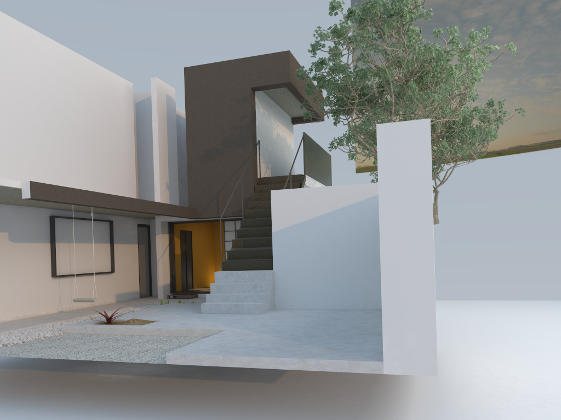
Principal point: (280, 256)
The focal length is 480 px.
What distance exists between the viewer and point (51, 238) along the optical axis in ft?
33.0

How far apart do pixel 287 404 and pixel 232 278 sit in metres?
3.82

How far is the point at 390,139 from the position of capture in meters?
4.51

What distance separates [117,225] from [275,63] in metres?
5.56

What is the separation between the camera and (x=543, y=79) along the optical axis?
61.5ft

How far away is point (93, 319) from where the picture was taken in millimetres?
8381

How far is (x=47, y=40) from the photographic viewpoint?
10.1 meters

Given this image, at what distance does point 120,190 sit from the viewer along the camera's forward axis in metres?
12.4

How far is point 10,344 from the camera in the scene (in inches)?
265

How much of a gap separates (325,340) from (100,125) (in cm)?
876

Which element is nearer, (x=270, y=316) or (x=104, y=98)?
(x=270, y=316)

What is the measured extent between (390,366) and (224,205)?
7.91 metres

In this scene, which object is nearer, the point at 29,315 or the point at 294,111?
the point at 29,315

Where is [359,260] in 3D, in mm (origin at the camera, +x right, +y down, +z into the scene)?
(1413, 79, 8635)

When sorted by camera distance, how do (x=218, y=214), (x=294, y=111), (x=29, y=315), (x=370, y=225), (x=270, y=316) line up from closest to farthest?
(x=270, y=316), (x=370, y=225), (x=29, y=315), (x=218, y=214), (x=294, y=111)

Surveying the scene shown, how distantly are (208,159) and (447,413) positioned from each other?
27.9ft

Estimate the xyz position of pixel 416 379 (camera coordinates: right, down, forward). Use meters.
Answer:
(1.87, 1.72, 6.68)

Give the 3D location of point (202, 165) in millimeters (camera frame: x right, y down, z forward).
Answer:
(-1906, -2222, 11895)

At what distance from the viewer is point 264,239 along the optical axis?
9904 mm

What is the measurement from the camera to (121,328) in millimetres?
7348

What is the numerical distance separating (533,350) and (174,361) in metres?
6.30

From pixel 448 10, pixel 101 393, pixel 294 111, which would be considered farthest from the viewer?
pixel 448 10

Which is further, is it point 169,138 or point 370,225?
point 169,138
